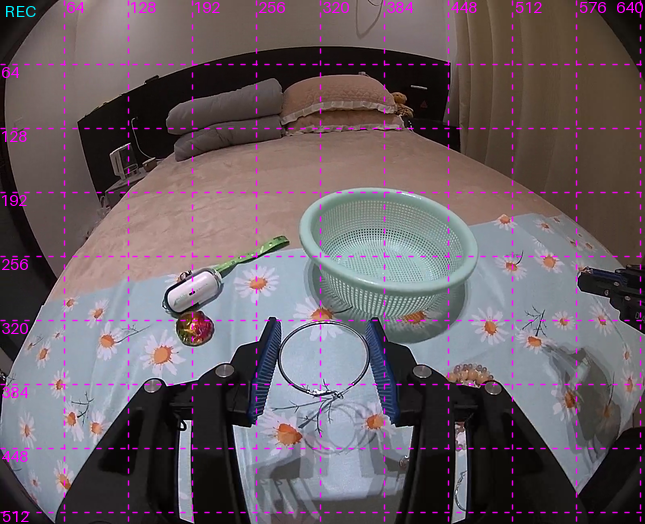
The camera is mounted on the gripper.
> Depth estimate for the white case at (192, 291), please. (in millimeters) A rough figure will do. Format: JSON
{"estimate_mm": 284}
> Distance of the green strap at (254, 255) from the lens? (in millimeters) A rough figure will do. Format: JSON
{"estimate_mm": 352}
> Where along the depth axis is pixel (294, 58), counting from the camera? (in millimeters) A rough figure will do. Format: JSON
{"estimate_mm": 1208}
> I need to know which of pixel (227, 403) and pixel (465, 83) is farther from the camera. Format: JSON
{"estimate": "pixel (465, 83)"}
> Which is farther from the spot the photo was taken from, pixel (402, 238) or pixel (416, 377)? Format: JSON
{"estimate": "pixel (402, 238)"}
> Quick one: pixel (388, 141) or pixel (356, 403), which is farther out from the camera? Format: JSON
{"estimate": "pixel (388, 141)"}
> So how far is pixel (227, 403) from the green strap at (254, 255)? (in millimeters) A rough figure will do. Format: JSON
{"estimate_mm": 302}
